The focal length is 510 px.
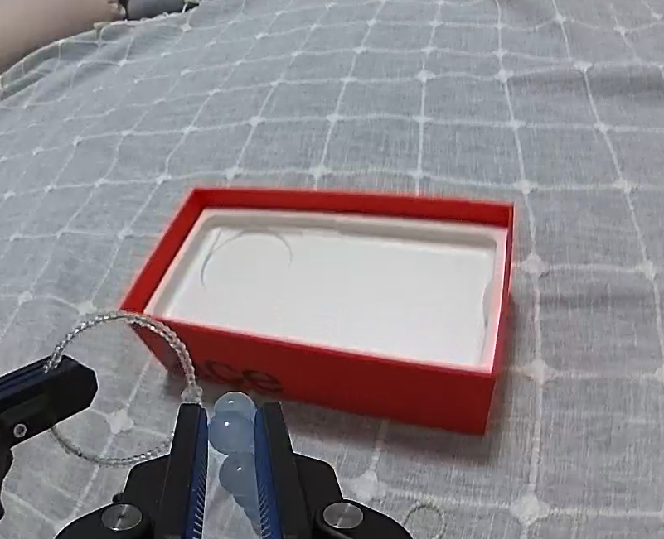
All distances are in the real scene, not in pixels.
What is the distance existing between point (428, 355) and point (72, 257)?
290 millimetres

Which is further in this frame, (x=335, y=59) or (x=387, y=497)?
(x=335, y=59)

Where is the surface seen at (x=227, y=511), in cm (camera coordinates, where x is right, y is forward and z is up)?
(-4.5, 21.4, -11.2)

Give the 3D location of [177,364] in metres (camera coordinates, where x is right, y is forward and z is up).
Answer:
(-0.083, 0.266, -0.052)

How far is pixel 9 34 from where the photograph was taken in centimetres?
72.7

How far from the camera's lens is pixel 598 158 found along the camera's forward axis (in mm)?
320

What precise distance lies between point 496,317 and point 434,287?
0.112ft

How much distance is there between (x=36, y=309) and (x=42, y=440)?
0.385ft

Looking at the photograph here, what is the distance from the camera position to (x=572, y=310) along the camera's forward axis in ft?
0.82

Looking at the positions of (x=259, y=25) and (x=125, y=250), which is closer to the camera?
(x=125, y=250)

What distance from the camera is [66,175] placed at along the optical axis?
0.46 meters

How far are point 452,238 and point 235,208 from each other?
0.402ft

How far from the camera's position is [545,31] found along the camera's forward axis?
1.508 ft

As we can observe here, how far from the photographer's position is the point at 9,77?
70.5 cm

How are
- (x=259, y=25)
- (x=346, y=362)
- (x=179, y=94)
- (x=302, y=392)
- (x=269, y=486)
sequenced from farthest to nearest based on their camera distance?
1. (x=259, y=25)
2. (x=179, y=94)
3. (x=302, y=392)
4. (x=346, y=362)
5. (x=269, y=486)

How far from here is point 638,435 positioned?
0.20m

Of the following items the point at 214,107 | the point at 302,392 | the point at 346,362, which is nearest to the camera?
the point at 346,362

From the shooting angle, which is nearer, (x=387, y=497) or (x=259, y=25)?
(x=387, y=497)

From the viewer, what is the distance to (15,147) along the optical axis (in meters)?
0.54

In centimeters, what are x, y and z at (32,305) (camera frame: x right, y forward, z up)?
(-22.2, 33.6, -2.6)

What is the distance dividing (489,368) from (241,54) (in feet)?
1.59

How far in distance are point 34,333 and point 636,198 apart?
41.9cm

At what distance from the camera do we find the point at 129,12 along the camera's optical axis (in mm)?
775
